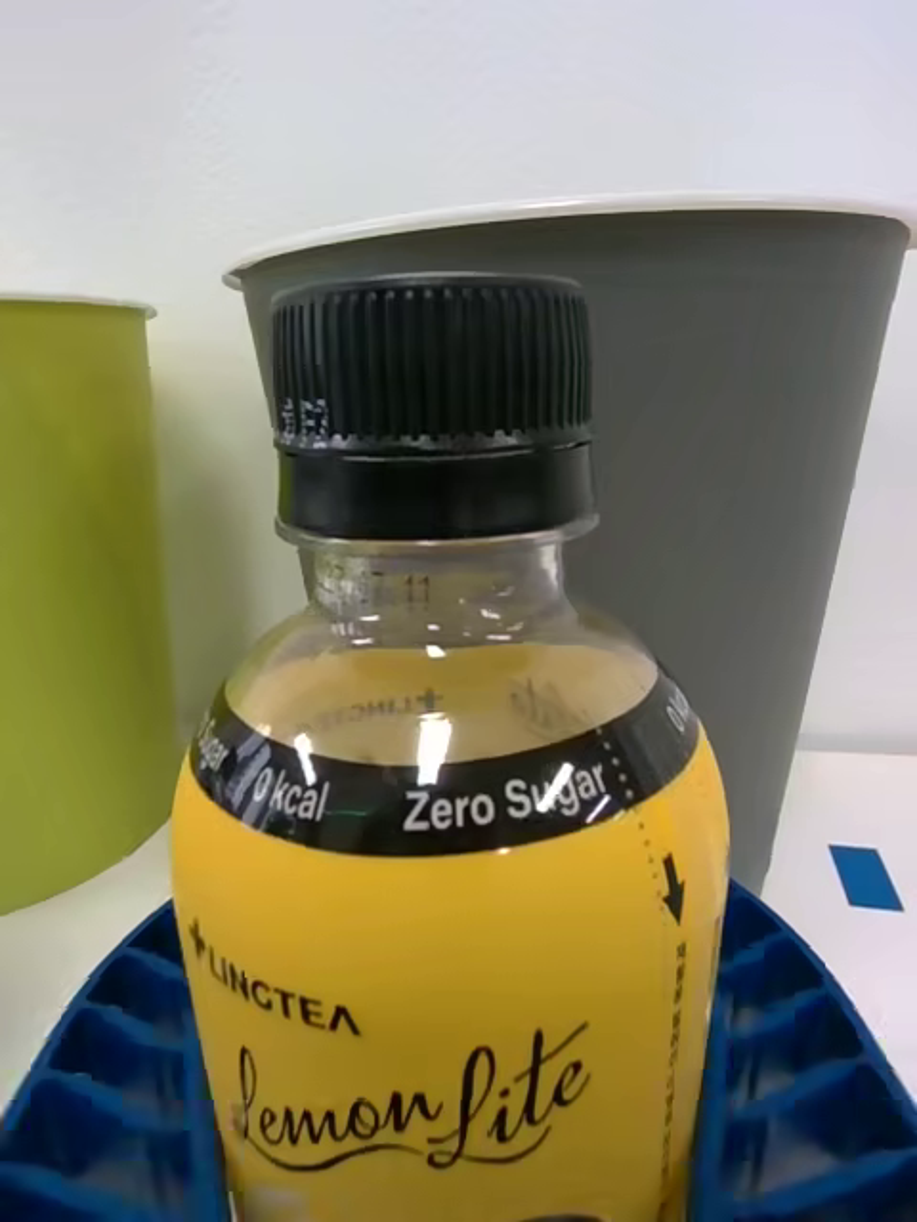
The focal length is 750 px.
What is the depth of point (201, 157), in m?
0.340
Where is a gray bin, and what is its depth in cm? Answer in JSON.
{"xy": [765, 476], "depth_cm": 18.0}
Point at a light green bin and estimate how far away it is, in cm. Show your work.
Location: (67, 611)
Edge pixels: (91, 300), (91, 879)
Size in the image = 879 − 300 = 579 px
Actual size ≈ 23.2 cm
Depth = focal length × actual size ÷ size in the image = 750 × 23.2 ÷ 579 = 30.1 cm
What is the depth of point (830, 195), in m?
0.304
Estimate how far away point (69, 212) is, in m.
0.357
